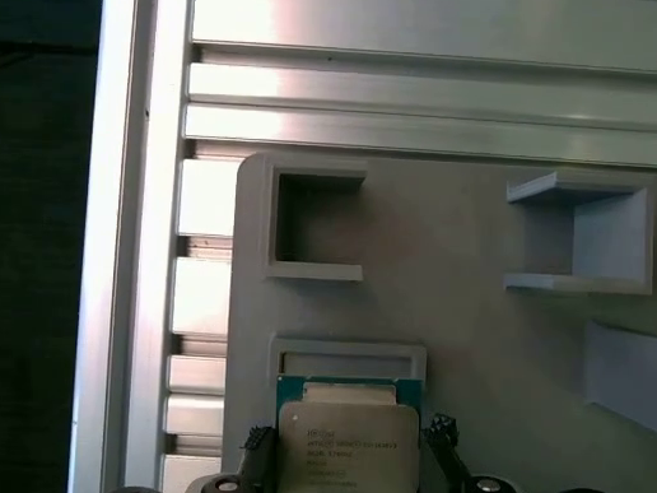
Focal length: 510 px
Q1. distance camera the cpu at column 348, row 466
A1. 152 millimetres

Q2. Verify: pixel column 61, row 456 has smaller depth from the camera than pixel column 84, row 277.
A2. no

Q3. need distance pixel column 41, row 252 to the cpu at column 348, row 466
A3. 1048 millimetres

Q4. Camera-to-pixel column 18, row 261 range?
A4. 1011 millimetres

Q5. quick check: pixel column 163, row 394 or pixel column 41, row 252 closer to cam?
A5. pixel column 163, row 394

